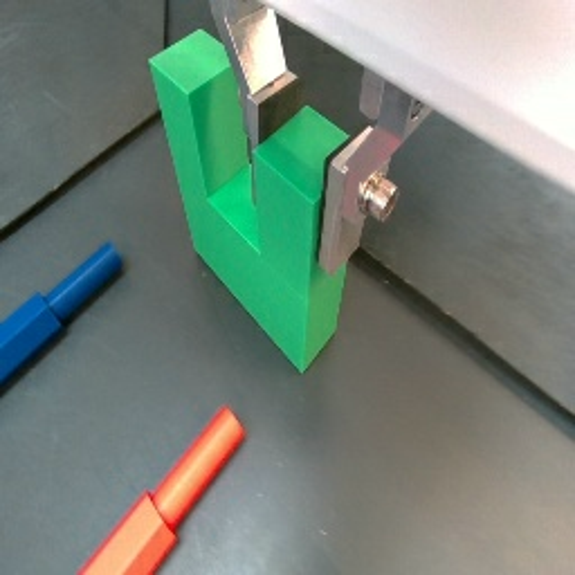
From the camera's viewpoint, the closer of pixel (194, 416) and pixel (302, 268) is pixel (302, 268).
The distance from the camera to pixel (102, 443) is 18.5cm.
Of the two, pixel (335, 519) and pixel (192, 241), the farther is pixel (192, 241).
